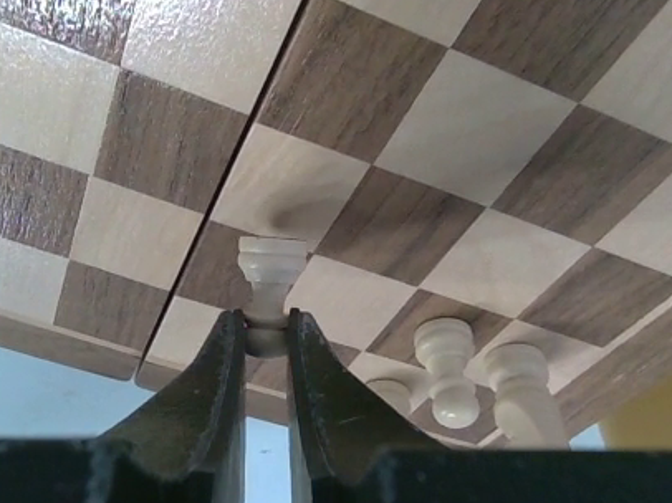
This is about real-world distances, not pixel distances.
straight-line distance the point at <247, 10> to the point at <290, 265>	55 millimetres
the point at <290, 265>/the point at <85, 28> farther from lens	the point at <290, 265>
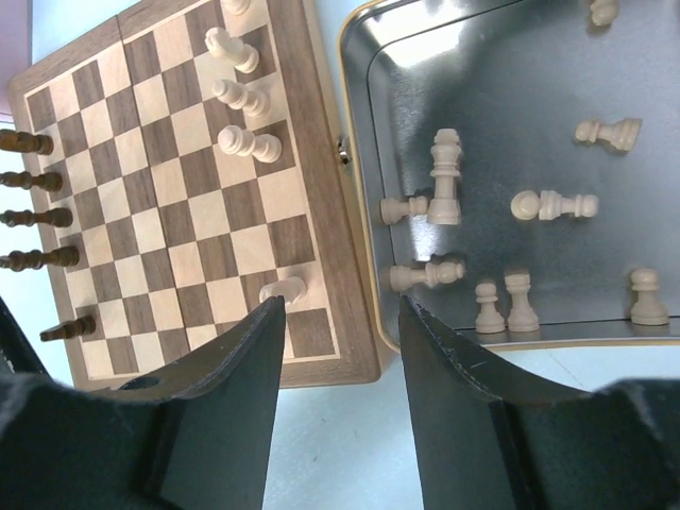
straight-line distance the point at <506, 294> to the point at <362, 495>	179 millimetres
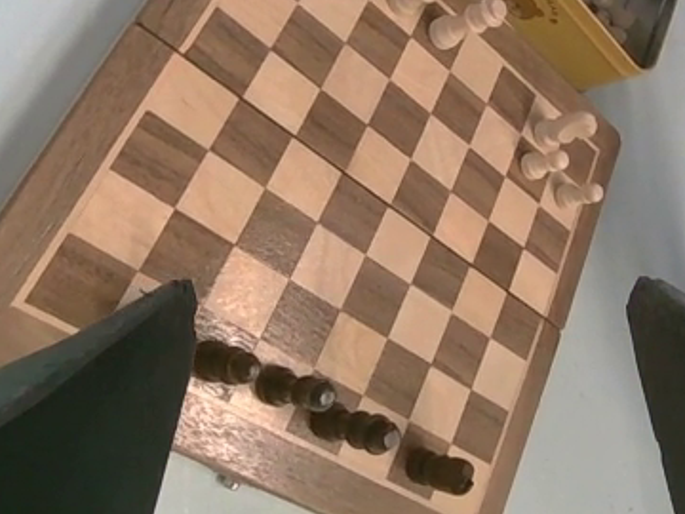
straight-line distance the point at <284, 318> to the point at <229, 216>	52 millimetres
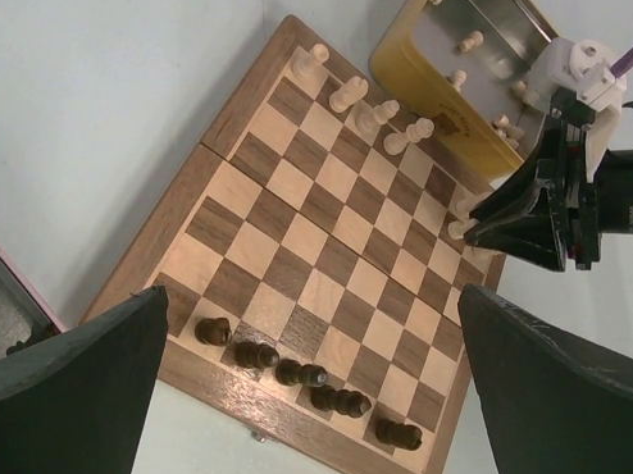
straight-line distance the point at <341, 418> to the point at <158, 425>	123 millimetres
